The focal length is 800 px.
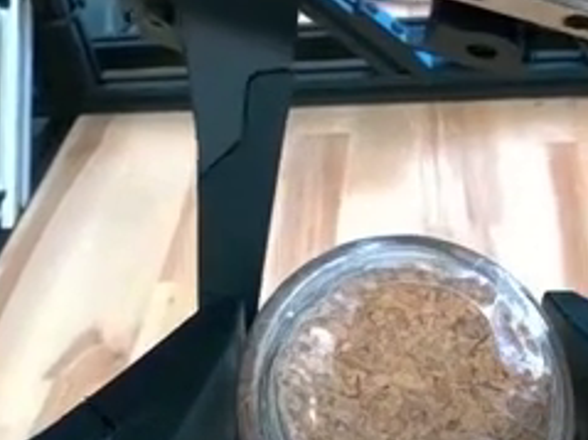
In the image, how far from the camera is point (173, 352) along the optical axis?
87 millimetres

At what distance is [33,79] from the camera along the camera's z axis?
520 mm

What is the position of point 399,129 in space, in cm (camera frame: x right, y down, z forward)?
(6.5, -5.6, 48.6)

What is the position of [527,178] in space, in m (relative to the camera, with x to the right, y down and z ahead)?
(0.129, -0.023, 0.436)

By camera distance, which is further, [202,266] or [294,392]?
[202,266]

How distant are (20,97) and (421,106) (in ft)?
0.79

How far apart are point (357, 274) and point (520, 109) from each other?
420 mm

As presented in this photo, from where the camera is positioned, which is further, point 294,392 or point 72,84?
point 72,84

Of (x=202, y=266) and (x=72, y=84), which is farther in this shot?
(x=72, y=84)

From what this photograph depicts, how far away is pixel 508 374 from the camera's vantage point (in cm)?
8.5

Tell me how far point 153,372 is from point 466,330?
3.3 centimetres

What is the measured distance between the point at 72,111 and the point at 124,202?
0.11m

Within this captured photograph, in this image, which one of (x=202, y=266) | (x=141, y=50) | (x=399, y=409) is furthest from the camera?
(x=141, y=50)

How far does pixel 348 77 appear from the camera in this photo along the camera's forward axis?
513 millimetres

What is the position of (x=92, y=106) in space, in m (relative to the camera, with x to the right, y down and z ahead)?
(-0.135, -0.077, 0.549)

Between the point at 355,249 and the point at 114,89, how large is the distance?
0.48 m

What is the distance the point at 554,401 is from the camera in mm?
85

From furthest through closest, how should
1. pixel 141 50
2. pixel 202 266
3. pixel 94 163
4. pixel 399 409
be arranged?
pixel 141 50, pixel 94 163, pixel 202 266, pixel 399 409

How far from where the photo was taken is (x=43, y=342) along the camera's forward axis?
0.40 meters

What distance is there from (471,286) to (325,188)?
369 mm

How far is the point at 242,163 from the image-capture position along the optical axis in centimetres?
11.5

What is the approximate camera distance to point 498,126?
0.47 m

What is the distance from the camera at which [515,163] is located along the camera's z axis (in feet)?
1.46
